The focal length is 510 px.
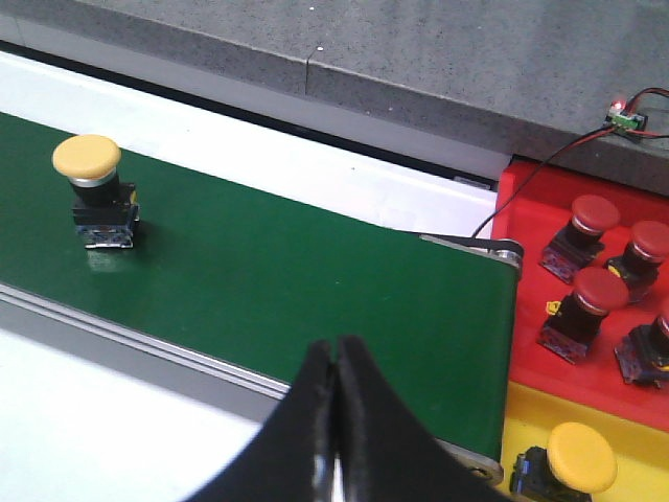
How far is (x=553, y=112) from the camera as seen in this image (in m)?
0.481

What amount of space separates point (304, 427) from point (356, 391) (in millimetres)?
13

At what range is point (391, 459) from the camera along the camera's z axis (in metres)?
0.068

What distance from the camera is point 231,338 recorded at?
0.322 m

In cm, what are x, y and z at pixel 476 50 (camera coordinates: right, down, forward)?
(15.3, -19.8, 54.6)

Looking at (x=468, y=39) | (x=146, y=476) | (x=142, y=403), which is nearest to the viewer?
(x=146, y=476)

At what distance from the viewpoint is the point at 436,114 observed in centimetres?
49.3

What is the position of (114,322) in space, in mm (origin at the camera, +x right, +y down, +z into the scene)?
(-134, 52, 321)

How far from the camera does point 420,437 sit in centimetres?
7.4

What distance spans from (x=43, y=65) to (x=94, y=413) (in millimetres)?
466

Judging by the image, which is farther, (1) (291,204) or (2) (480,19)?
(2) (480,19)

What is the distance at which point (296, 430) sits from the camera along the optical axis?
7.6cm

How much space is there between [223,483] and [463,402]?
10.63 inches

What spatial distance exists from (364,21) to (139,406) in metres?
0.444

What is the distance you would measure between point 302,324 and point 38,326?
212mm

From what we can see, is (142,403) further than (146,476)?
Yes

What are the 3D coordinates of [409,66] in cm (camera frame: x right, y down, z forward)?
(7.7, -17.1, 51.1)

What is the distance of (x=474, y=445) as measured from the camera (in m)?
0.292

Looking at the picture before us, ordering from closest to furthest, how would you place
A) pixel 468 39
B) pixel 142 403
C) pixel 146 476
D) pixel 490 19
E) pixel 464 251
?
1. pixel 146 476
2. pixel 142 403
3. pixel 464 251
4. pixel 468 39
5. pixel 490 19

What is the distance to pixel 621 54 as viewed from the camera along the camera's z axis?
1.876ft

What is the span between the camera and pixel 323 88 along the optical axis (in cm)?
51.6

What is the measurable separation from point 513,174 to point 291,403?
1.564ft

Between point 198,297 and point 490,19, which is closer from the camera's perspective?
point 198,297
